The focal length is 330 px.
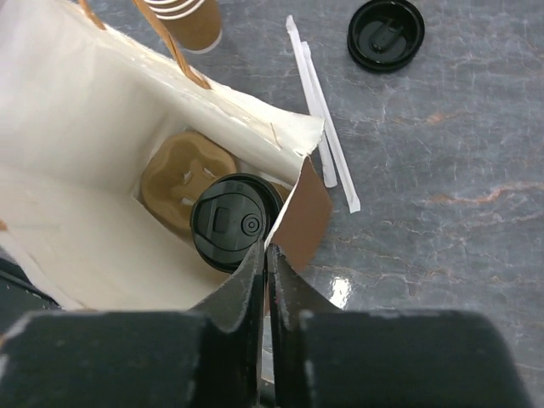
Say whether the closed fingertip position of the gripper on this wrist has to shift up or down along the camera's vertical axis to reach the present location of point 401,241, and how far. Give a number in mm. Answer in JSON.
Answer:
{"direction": "down", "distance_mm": 23}

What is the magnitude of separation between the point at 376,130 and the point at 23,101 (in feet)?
1.18

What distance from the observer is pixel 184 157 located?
0.40 meters

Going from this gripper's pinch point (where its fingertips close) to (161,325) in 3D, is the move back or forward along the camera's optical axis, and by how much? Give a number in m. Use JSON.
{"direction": "back", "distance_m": 0.115}

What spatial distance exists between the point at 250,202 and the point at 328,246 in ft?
0.53

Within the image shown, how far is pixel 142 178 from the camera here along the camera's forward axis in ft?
1.29

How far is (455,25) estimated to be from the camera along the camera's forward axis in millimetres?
420

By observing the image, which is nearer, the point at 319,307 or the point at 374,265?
the point at 319,307

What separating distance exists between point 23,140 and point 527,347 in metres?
0.52

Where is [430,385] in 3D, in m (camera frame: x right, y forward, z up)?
(0.015, 0.030, -0.016)

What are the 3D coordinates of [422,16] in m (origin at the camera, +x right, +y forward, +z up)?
(0.198, 0.428, 0.245)

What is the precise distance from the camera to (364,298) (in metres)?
0.39

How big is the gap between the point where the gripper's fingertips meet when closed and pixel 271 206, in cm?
13.5

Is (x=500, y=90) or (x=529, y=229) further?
(x=500, y=90)

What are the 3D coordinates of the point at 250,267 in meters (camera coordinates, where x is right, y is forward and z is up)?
(-0.007, 0.113, -0.021)

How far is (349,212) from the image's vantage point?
0.41 metres

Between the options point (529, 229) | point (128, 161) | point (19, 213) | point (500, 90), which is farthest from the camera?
point (500, 90)

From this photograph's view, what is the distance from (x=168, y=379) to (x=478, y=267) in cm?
42.9

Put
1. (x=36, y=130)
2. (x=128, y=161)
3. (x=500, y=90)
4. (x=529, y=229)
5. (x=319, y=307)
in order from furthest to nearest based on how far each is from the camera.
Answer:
(x=500, y=90) > (x=529, y=229) > (x=128, y=161) > (x=36, y=130) > (x=319, y=307)

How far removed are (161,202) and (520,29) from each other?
492 millimetres

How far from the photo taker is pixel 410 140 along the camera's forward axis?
40.8cm

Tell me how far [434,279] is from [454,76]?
25.2 centimetres

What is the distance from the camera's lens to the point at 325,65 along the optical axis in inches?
17.21

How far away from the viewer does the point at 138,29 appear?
487mm

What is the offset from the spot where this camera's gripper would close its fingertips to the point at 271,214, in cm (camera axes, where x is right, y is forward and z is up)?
(0.3, 13.0, 1.2)

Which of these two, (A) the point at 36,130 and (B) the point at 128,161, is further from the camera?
(B) the point at 128,161

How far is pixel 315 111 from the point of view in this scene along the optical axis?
0.43 m
